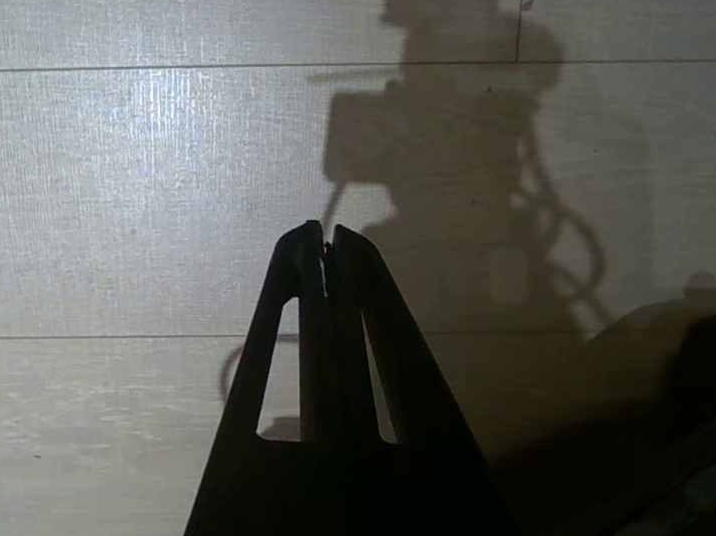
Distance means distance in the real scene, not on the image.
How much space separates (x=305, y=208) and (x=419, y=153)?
0.09m

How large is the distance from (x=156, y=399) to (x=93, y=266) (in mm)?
115

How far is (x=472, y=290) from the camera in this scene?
0.50 meters

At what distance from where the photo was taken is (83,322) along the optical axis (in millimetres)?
465

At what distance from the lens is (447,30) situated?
1.445 ft

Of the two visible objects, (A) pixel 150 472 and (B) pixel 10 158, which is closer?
(B) pixel 10 158

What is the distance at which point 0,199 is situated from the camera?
0.43m

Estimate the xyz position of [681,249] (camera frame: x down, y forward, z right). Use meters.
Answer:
(-0.013, 0.506, 0.231)

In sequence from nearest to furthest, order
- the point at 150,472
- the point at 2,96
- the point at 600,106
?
the point at 2,96, the point at 600,106, the point at 150,472

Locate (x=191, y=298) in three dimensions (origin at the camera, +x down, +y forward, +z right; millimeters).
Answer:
(22, 470, -123)

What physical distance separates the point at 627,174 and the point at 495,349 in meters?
0.15

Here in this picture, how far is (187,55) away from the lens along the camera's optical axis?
42.2 centimetres

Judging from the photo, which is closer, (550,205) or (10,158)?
(10,158)

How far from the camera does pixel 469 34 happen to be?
44.3 centimetres

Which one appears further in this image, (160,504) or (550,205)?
(160,504)

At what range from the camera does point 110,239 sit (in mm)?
450

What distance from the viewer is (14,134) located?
0.42 meters

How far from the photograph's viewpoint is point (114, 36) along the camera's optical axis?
0.41m

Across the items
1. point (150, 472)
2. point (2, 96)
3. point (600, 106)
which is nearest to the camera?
point (2, 96)

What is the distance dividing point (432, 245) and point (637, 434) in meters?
0.23

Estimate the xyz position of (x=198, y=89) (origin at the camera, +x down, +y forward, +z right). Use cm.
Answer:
(-12.1, 42.9, -10.7)

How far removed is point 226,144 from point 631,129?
0.909 feet

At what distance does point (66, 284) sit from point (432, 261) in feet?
0.88
